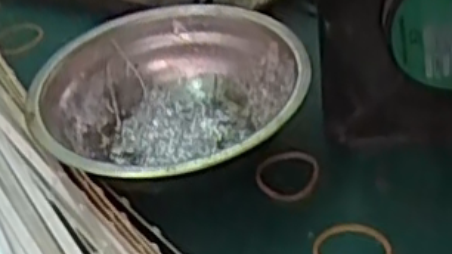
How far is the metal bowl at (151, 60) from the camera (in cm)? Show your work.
Endpoints: (29, 126), (311, 62)
Physical size ≈ 13.5 cm
Size in pixels = √((311 − 29)² + (126 − 62)²) = 289 px
Focal length ≈ 840 px
Distance = focal length × physical size / size in pixels = 840 × 13.5 / 289 = 39.2 cm
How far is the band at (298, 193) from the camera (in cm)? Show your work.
Endpoints: (255, 175), (319, 175)
Physical size ≈ 2.9 cm
Size in pixels = 319 − 255 = 64 px
Distance = focal length × physical size / size in pixels = 840 × 2.9 / 64 = 38.1 cm
